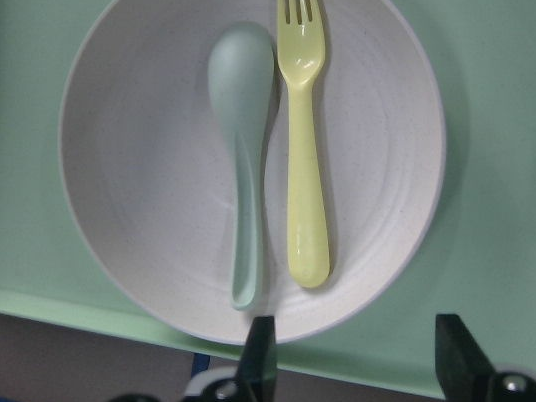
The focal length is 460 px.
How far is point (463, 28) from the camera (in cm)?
23.8
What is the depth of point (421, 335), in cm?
24.6
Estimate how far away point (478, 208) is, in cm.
24.0
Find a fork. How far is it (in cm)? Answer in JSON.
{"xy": [301, 34], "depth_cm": 23.8}
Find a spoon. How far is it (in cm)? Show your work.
Pixel: (242, 56)
Edges: (241, 22), (241, 309)
Size in the image = 309 − 22 = 287 px
True size ≈ 14.9 cm
Distance from the camera = focal length × true size ÷ size in the image = 460 × 14.9 ÷ 287 = 23.9 cm
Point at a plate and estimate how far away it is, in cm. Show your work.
Pixel: (149, 177)
Edges: (60, 149), (445, 133)
Size in the image = √((445 − 60)² + (149 − 133)²) = 385 px
True size ≈ 19.6 cm
Distance from the camera = focal length × true size ÷ size in the image = 460 × 19.6 ÷ 385 = 23.4 cm
